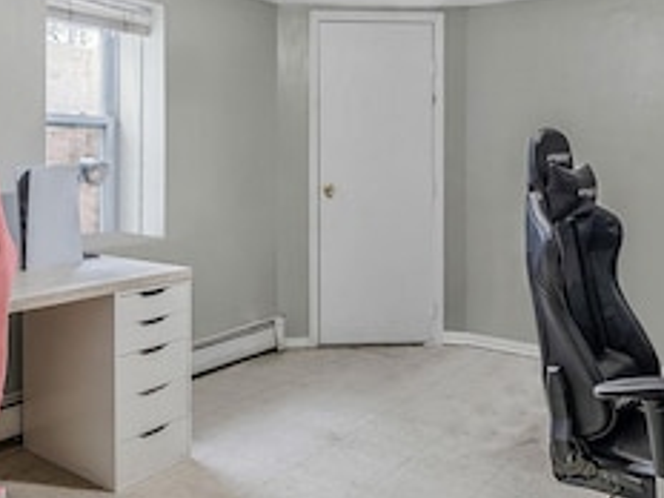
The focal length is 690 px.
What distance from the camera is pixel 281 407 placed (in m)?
3.54

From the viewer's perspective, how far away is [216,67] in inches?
153

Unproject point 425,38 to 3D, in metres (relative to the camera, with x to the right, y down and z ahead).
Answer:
(0.59, -1.39, 4.40)

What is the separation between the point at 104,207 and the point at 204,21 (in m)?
1.19

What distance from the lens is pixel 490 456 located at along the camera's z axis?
305 cm

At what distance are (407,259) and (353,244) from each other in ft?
1.21

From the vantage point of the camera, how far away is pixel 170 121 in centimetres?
365

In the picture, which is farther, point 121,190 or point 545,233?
point 121,190

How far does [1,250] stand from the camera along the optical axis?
6.29ft

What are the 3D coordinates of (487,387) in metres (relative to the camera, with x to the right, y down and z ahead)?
(0.81, 0.70, 3.90)

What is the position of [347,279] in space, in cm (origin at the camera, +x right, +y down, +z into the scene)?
(8, 16, 458)

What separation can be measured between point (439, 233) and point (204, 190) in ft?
5.24

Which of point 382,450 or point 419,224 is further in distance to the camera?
point 419,224

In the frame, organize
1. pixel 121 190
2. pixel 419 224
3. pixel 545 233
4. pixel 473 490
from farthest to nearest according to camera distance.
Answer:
pixel 419 224 > pixel 121 190 > pixel 473 490 > pixel 545 233

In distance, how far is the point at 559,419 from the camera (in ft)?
6.13

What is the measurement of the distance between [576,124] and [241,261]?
2.15 meters

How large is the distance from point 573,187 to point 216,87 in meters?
2.46

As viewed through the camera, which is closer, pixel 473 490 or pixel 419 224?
pixel 473 490

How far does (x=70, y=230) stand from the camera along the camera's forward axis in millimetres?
2851

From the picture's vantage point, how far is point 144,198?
3.70 m

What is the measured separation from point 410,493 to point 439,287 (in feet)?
6.83

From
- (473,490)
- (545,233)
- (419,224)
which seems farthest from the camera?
(419,224)

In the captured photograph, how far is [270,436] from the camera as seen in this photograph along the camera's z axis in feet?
10.5
